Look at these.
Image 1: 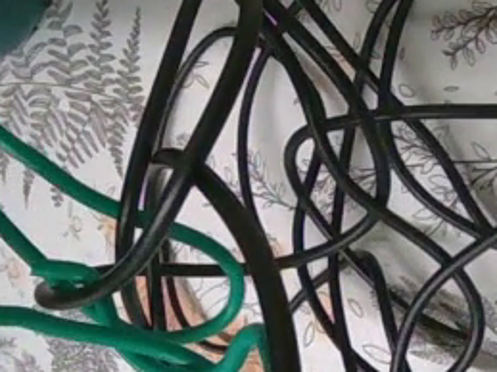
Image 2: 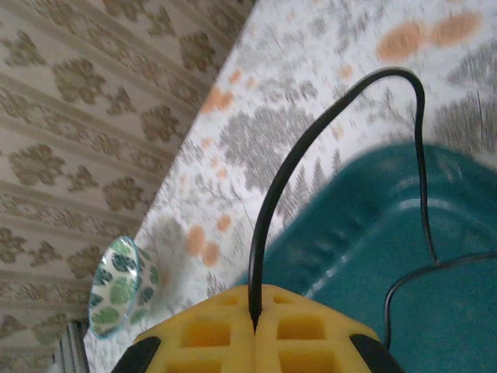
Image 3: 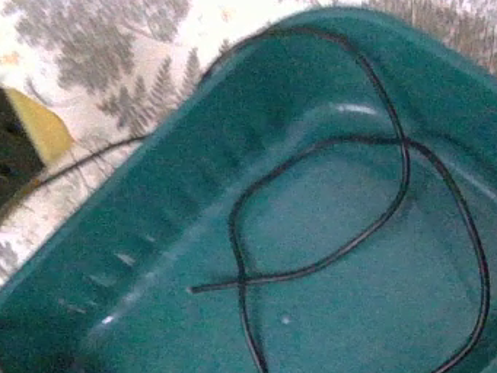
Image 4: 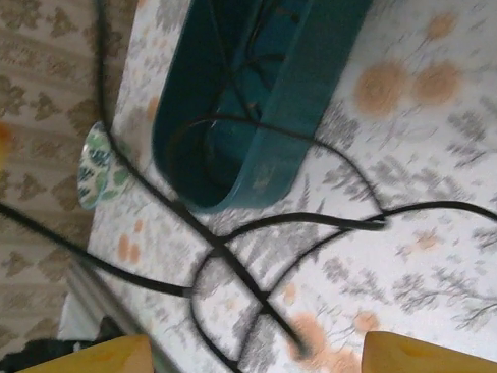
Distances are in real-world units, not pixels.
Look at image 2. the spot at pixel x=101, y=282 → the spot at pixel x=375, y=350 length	43.7 centimeters.
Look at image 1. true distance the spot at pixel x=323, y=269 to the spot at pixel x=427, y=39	7.4 centimeters.
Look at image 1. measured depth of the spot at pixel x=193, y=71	24.6 centimeters.
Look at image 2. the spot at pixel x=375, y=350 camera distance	5.8 centimeters.
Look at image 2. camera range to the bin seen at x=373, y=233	22.2 centimeters.
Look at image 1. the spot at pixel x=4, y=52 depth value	29.1 centimeters.
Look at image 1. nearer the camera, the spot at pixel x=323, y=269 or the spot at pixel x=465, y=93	The spot at pixel x=465, y=93.
